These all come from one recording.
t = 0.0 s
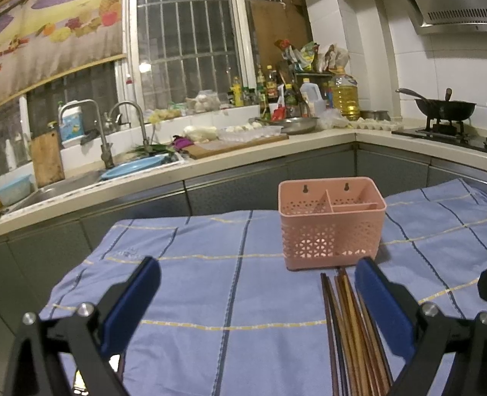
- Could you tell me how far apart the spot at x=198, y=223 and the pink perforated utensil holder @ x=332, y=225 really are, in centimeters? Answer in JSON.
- {"estimate_cm": 33.2}
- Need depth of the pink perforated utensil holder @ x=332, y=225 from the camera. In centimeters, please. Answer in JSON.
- {"estimate_cm": 31.9}
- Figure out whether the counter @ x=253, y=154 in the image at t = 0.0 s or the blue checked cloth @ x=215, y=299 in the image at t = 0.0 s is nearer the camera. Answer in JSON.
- {"estimate": "blue checked cloth"}
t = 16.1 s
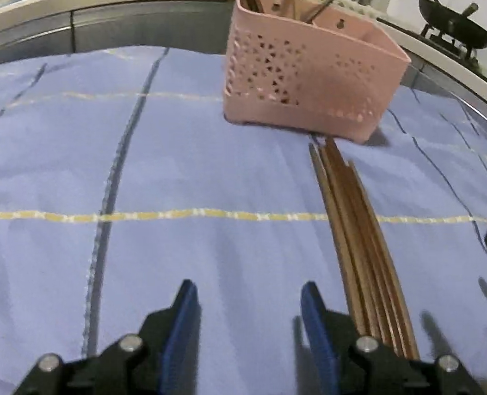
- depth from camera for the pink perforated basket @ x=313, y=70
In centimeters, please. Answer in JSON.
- {"estimate_cm": 21.8}
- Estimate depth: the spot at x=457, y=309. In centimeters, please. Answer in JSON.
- {"estimate_cm": 15.7}
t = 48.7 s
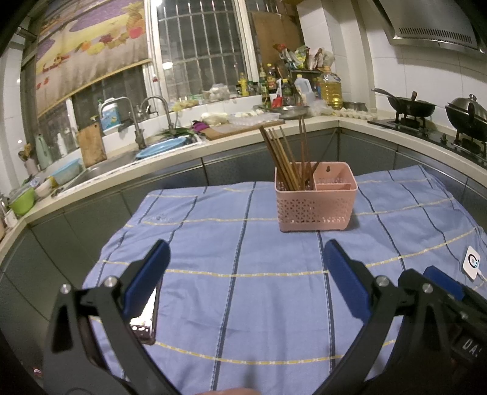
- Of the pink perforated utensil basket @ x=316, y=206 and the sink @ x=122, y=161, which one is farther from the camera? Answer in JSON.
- {"estimate": "sink"}
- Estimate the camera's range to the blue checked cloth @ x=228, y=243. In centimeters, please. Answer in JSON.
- {"estimate_cm": 38.1}
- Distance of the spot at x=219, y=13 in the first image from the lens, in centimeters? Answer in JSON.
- {"estimate_cm": 124.8}
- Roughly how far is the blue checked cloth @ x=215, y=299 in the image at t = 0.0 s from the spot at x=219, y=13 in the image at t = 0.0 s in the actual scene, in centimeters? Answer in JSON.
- {"estimate_cm": 169.5}
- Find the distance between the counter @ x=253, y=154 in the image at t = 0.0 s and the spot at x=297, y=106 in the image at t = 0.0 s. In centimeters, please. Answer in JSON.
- {"estimate_cm": 60.2}
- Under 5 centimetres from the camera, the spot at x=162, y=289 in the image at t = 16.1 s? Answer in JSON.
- {"estimate": false}
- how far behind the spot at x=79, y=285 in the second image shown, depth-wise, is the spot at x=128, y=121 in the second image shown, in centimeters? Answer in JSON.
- {"estimate_cm": 10.1}
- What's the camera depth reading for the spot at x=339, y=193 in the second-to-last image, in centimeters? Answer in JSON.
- {"estimate_cm": 20.7}
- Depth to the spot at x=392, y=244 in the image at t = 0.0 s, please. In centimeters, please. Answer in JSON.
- {"estimate_cm": 36.8}
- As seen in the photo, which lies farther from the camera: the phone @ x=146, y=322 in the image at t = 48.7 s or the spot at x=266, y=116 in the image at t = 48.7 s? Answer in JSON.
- {"estimate": "spot at x=266, y=116 in the image at t = 48.7 s"}
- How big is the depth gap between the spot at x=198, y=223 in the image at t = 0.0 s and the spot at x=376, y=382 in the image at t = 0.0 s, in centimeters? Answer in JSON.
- {"estimate_cm": 39.1}
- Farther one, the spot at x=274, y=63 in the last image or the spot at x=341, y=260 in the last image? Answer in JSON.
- {"estimate": "spot at x=274, y=63 in the last image"}
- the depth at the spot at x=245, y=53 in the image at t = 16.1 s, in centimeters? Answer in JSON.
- {"estimate_cm": 20.5}
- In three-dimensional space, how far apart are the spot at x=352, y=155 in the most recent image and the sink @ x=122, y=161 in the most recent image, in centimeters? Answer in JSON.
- {"estimate_cm": 121.4}
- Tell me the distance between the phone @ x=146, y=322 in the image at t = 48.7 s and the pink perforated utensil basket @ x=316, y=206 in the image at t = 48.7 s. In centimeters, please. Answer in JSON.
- {"estimate_cm": 38.0}
